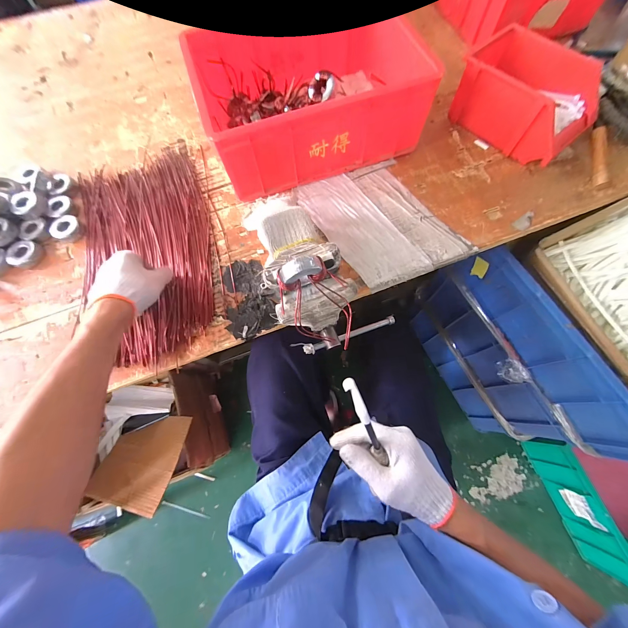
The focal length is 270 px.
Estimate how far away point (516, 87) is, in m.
0.487
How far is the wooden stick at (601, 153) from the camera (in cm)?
52.9
